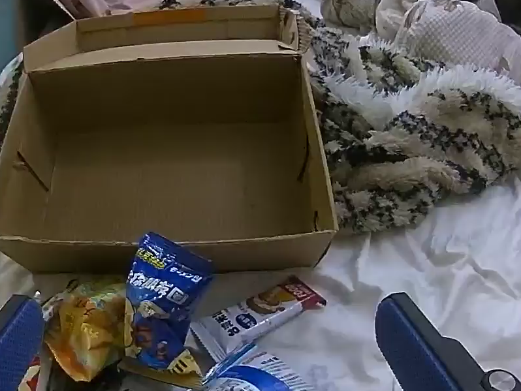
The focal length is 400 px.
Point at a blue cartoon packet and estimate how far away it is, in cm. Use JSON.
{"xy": [165, 304], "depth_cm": 22.8}
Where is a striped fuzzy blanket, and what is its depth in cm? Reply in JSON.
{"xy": [423, 141], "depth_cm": 37.2}
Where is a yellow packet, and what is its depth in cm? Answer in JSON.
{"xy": [90, 330], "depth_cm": 26.0}
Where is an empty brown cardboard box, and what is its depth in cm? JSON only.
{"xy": [162, 154], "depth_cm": 43.9}
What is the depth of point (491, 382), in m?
0.06
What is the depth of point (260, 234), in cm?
38.3
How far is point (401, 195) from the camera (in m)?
0.36
